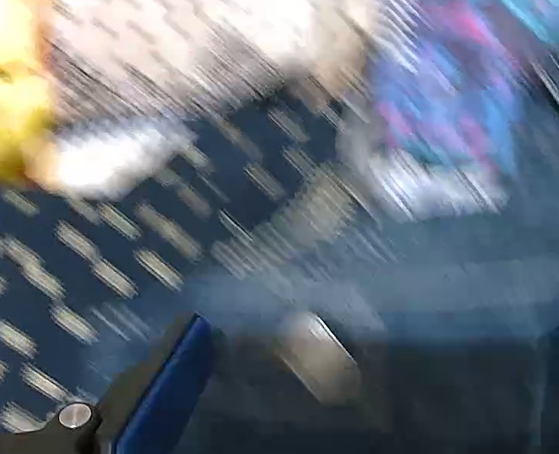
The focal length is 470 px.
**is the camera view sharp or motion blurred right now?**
motion blurred

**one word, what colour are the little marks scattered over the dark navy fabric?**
cream

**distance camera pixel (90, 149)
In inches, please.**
10.4 inches

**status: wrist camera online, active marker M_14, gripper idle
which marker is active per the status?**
marker M_14

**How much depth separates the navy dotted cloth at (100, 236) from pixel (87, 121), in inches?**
1.9 inches

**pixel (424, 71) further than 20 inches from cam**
No

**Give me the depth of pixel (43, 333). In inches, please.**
7.2 inches

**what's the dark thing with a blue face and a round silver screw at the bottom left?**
It looks like one of the gripper's own fingers.

